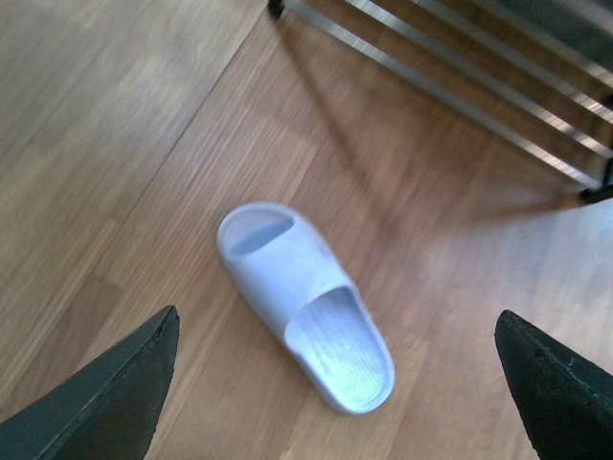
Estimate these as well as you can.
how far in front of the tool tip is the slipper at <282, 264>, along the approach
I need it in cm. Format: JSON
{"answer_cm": 21.4}
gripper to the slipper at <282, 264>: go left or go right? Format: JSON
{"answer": "left"}
